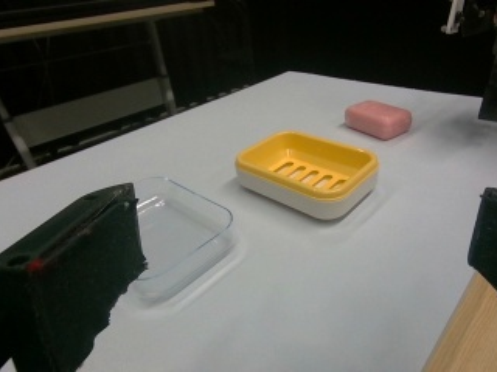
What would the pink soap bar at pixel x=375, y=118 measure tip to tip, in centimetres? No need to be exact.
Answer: 8 cm
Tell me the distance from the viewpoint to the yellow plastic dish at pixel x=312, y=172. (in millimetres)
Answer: 364 mm
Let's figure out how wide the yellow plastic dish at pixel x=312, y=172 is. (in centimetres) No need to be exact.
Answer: 14 cm
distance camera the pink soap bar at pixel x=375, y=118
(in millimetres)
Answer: 435 mm
